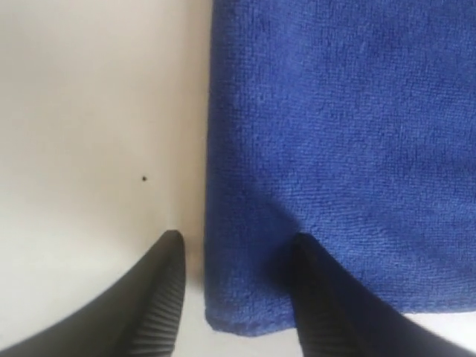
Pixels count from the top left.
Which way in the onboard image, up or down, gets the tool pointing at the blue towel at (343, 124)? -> Up.
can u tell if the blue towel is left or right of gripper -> Right.
